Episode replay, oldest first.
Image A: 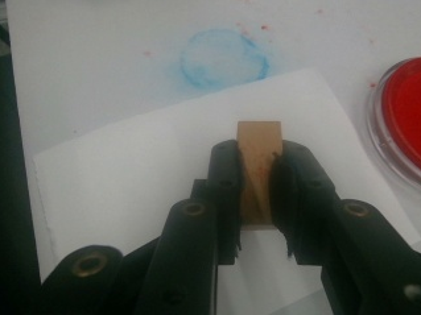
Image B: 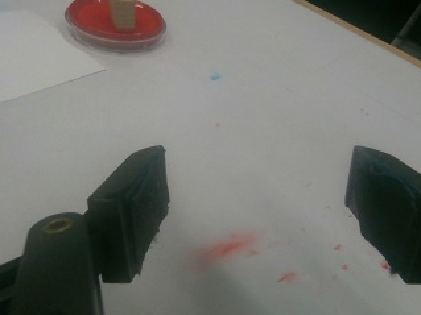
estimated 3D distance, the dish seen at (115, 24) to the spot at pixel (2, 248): 18.7 centimeters.
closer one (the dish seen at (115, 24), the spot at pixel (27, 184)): The spot at pixel (27, 184).
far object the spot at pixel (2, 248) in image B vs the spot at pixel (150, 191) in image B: The spot at pixel (2, 248) in image B.
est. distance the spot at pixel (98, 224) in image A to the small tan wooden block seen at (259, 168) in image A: 7.3 centimeters.
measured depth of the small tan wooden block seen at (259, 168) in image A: 9.8 centimeters.
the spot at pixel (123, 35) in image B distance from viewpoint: 22.8 centimeters.
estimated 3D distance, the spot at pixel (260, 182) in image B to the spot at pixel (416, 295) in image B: 10.4 centimeters.
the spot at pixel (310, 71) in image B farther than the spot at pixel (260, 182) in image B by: 11.0 centimeters.
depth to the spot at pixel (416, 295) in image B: 14.5 centimeters.
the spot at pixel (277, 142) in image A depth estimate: 10.1 centimeters.
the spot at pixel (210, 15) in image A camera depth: 17.3 centimeters.
